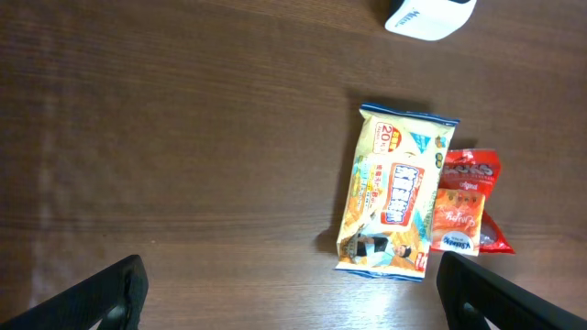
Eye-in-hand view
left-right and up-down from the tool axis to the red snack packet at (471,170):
24.7 cm right and 11.5 cm down.
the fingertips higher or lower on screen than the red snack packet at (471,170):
Lower.
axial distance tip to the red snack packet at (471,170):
29.8 cm.
